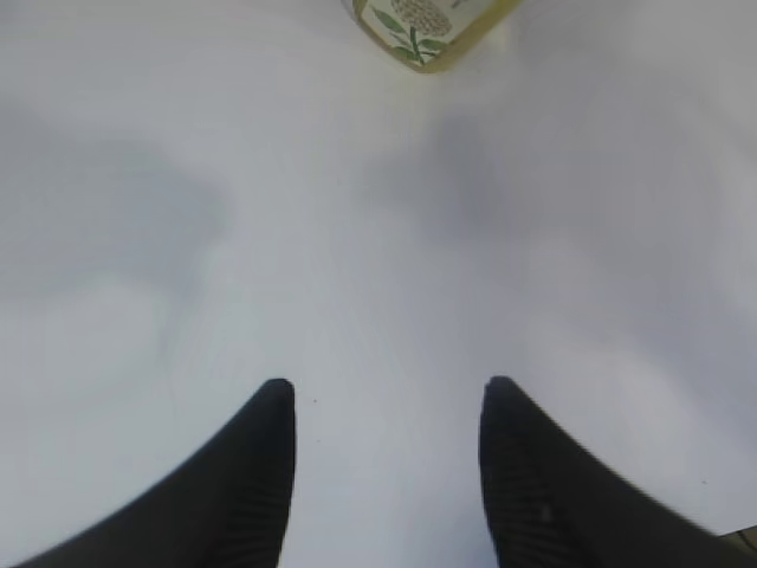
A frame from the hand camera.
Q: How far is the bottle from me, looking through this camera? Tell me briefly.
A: 222 mm.
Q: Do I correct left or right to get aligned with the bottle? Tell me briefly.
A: Hmm, right.
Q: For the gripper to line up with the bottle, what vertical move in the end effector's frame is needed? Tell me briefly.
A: 75 mm up relative to the gripper axis.
